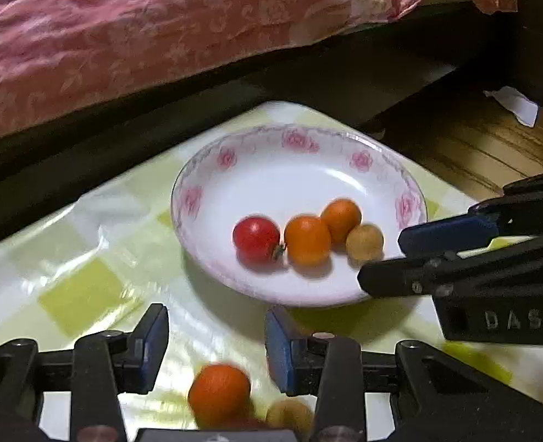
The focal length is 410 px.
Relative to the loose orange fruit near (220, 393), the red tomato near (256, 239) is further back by 0.073 m.
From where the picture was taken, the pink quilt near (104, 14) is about 0.273 m away.
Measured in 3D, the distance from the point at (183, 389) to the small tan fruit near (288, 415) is 0.063 m.
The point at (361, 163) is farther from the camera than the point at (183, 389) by 0.121 m.
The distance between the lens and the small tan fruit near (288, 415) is 0.188 m.
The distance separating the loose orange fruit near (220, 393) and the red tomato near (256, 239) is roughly 0.104 m.
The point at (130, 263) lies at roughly 0.273 m from the camera.
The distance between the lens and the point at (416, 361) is 0.091 m.
